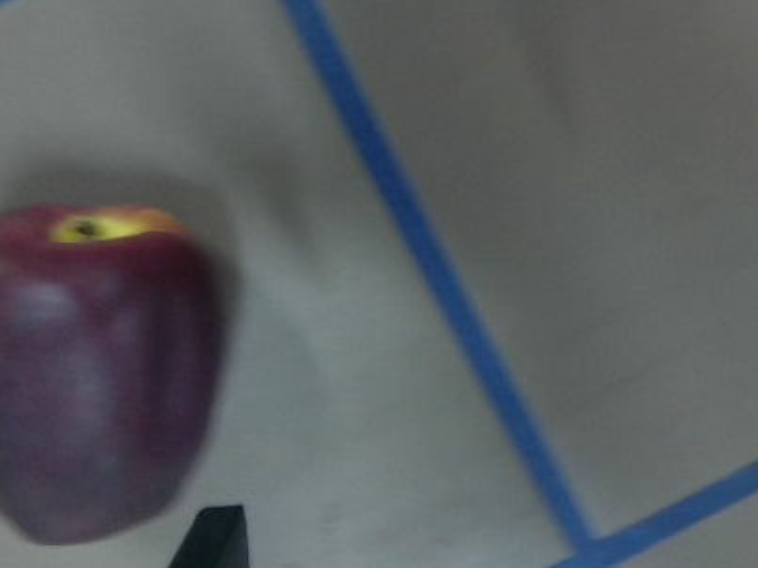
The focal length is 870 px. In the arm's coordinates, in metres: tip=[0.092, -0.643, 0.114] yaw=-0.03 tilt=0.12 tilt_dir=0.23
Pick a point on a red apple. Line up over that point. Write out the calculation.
Red apple: at (74, 326)
Spot straight below the gripper: (441, 361)
Error right in the image ~ -0.091 m
Error up in the image ~ 0.029 m
Image right, in the arm's axes = (cos(yaw), sin(yaw)) = (cos(-0.03), sin(-0.03)) = (1.000, -0.030)
Image up, in the arm's axes = (-sin(yaw), cos(yaw)) = (0.030, 1.000)
Move = error right * image right + error up * image up = -0.091 * (1.000, -0.030) + 0.029 * (0.030, 1.000) = (-0.090, 0.032) m
Goal = tip + move = (0.092, -0.643) + (-0.090, 0.032) = (0.002, -0.611) m
Distance to move = sqrt((-0.090)**2 + 0.032**2) = 0.096 m
Lined up before moving (within 0.02 m)? 0.096 >= 0.02, so no
